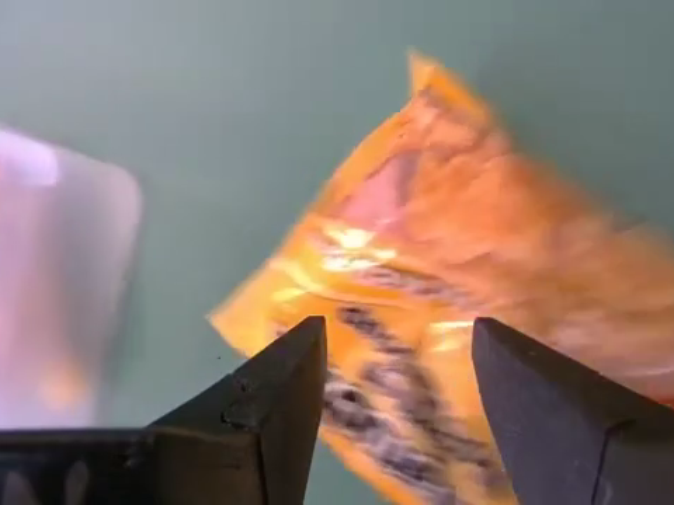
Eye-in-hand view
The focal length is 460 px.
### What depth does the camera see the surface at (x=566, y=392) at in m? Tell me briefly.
0.066 m or so.

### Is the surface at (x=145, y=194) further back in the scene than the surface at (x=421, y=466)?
Yes

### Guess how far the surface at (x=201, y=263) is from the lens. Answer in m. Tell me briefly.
Somewhere near 0.202 m.

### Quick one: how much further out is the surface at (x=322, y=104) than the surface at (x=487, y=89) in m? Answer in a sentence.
That's about 0.028 m.

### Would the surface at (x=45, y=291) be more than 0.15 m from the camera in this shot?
Yes

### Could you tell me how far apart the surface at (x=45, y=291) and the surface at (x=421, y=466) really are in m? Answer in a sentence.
My estimate is 0.174 m.

